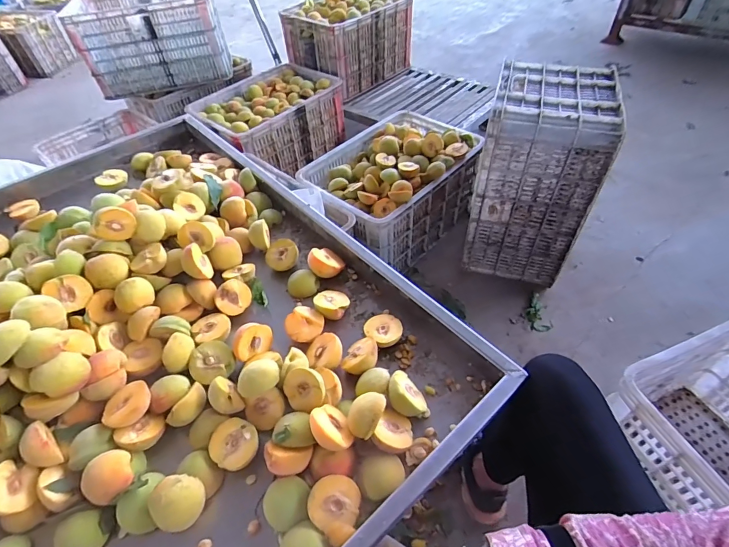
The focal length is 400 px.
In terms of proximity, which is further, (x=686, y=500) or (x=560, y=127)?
(x=560, y=127)

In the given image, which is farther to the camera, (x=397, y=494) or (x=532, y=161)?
(x=532, y=161)

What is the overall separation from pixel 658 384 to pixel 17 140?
2.905m

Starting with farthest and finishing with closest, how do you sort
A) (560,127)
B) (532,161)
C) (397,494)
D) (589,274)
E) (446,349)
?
(589,274) > (532,161) > (560,127) > (446,349) > (397,494)

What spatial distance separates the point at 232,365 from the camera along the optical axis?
60.2 centimetres

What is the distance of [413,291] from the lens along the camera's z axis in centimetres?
64.8

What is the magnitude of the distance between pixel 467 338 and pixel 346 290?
0.801ft

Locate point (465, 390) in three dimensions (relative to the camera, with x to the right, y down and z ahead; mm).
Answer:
(147, 171, 579)

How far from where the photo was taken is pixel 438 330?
2.067 feet

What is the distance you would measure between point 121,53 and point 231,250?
1249mm

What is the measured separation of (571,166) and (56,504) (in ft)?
3.581

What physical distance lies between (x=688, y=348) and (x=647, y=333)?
0.392 meters

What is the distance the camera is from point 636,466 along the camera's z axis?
479 millimetres

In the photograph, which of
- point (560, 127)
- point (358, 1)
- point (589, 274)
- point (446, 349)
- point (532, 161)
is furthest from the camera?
point (358, 1)

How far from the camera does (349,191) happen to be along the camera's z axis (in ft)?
3.761

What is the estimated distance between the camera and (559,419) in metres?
0.537

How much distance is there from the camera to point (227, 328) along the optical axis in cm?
64.5

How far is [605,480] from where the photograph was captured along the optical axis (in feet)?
1.666

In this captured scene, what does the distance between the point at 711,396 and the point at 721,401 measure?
0.066 ft

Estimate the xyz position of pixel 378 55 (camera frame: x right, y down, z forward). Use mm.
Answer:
(63, -972, 1764)

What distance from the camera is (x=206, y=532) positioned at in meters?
0.478

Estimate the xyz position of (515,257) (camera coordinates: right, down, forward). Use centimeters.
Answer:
(43.8, -4.7, 115.1)

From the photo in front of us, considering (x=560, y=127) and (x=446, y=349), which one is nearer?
(x=446, y=349)
